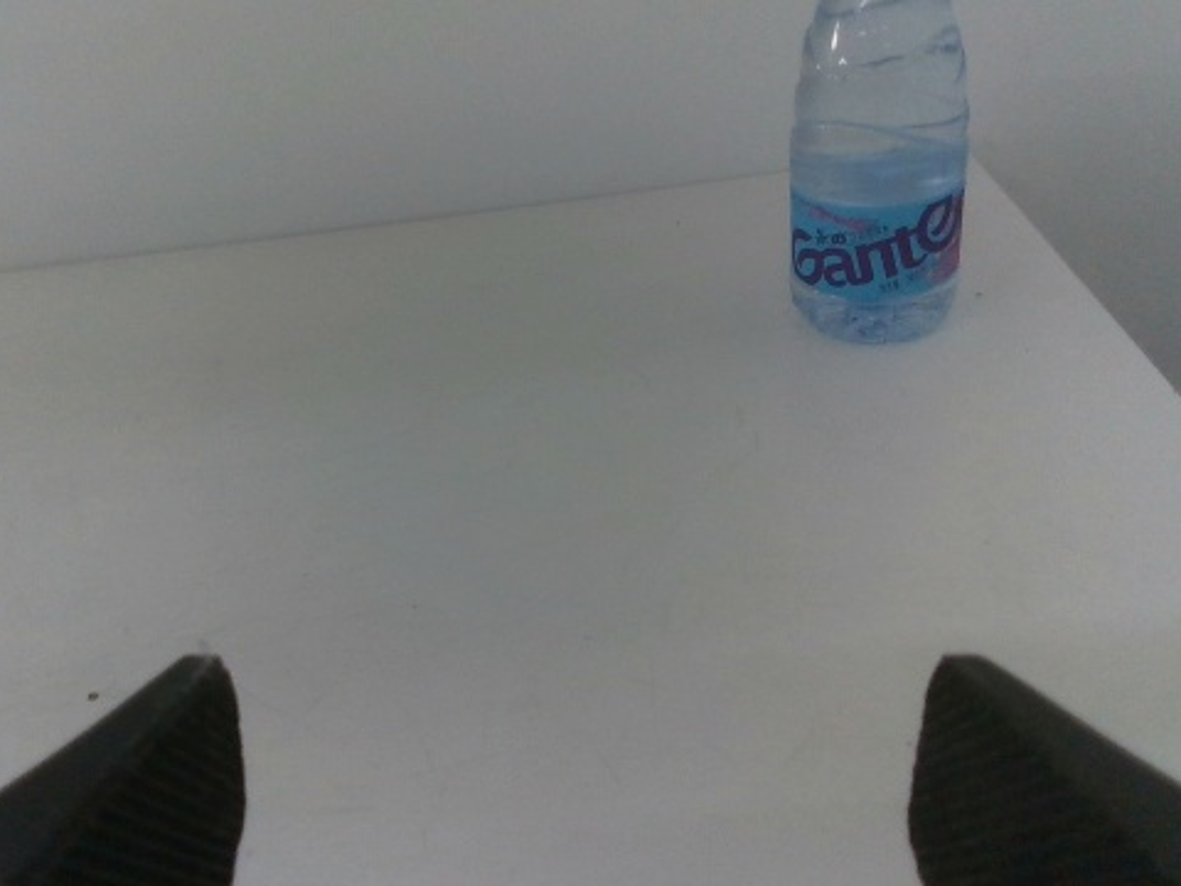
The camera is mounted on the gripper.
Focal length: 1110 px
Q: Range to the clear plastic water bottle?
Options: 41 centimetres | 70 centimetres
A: 41 centimetres
